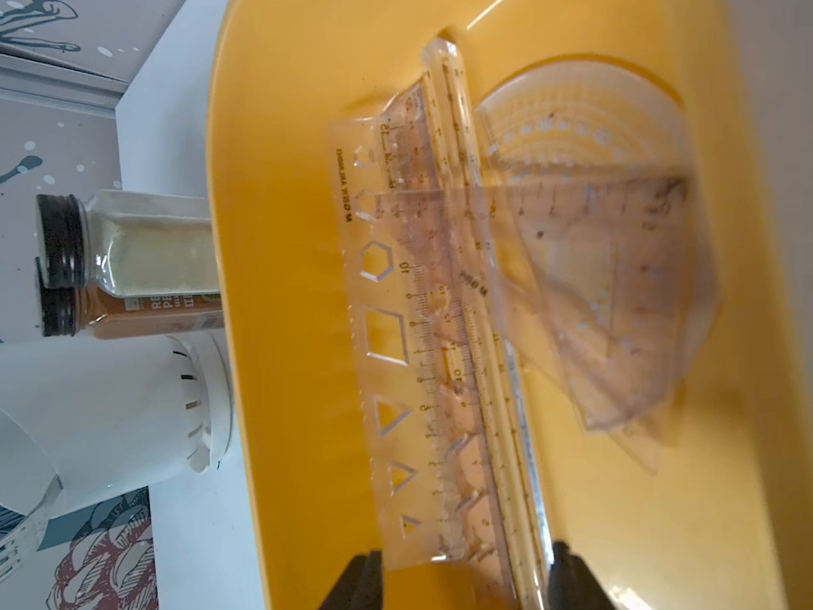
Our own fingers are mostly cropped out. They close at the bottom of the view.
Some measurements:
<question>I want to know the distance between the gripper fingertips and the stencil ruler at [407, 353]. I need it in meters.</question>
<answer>Distance is 0.088 m.</answer>
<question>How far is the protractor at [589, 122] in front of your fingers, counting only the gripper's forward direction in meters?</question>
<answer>About 0.074 m along the axis.</answer>
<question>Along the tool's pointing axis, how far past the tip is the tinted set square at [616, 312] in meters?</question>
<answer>I'd say 0.052 m.</answer>
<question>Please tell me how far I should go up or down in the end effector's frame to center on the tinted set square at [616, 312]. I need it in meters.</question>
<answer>You'd move 0.033 m up.</answer>
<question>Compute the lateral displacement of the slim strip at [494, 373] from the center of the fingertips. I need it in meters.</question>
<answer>My estimate is 0.012 m right.</answer>
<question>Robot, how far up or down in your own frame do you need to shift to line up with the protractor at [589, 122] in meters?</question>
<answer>Estimate: 0.077 m up.</answer>
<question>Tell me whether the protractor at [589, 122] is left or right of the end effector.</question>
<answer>Going by the photo, right.</answer>
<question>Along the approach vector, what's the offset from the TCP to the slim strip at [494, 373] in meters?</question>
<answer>0.071 m forward.</answer>
